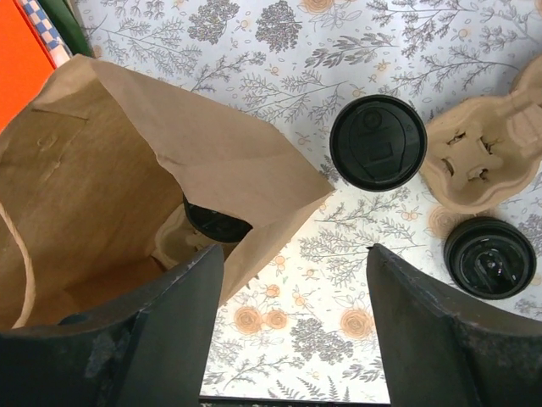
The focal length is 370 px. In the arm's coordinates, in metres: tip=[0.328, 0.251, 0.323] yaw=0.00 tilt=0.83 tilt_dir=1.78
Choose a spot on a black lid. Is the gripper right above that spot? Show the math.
Black lid: pixel (378, 137)
Going straight down, the gripper lands at: (352, 204)
Gap right in the image: about 0.032 m
Gap up in the image: about 0.068 m
Image right, in the arm's axes = (cos(yaw), sin(yaw)) = (cos(0.00), sin(0.00)) = (1.000, 0.000)
Image up, in the arm's axes = (-sin(yaw), cos(yaw)) = (0.000, 1.000)
Move = gap right * image right + gap up * image up = 0.032 * (1.000, 0.000) + 0.068 * (0.000, 1.000) = (0.032, 0.068) m
Goal = tip + move = (0.328, 0.251) + (0.032, 0.068) = (0.360, 0.319) m
Distance to move = sqrt(0.032^2 + 0.068^2) = 0.075 m
Lined up (within 0.02 m)? 0.075 >= 0.02, so no
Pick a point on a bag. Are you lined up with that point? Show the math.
Bag: pixel (118, 142)
Going straight down, the gripper lands at: (352, 204)
Gap right in the image: about -0.161 m
Gap up in the image: about 0.060 m
Image right, in the arm's axes = (cos(yaw), sin(yaw)) = (cos(0.00), sin(0.00)) = (1.000, 0.000)
Image up, in the arm's axes = (-sin(yaw), cos(yaw)) = (0.000, 1.000)
Move = gap right * image right + gap up * image up = -0.161 * (1.000, 0.000) + 0.060 * (0.000, 1.000) = (-0.161, 0.060) m
Goal = tip + move = (0.328, 0.251) + (-0.161, 0.060) = (0.167, 0.311) m
Distance to move = sqrt((-0.161)^2 + 0.060^2) = 0.172 m
Lined up (within 0.02 m)? 0.172 >= 0.02, so no
